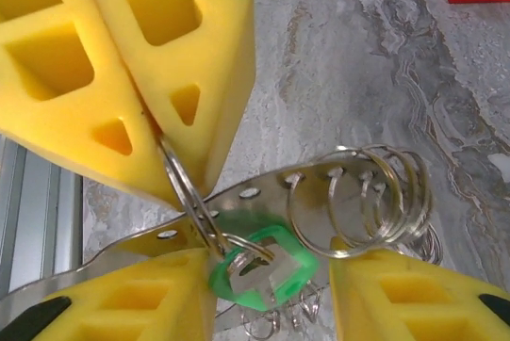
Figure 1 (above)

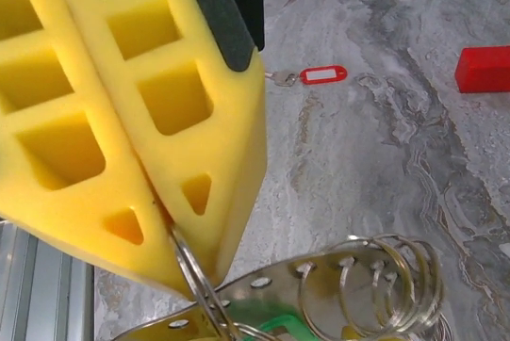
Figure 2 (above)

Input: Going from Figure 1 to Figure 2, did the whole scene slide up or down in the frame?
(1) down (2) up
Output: (1) down
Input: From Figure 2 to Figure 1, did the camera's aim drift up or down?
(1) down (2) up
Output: (1) down
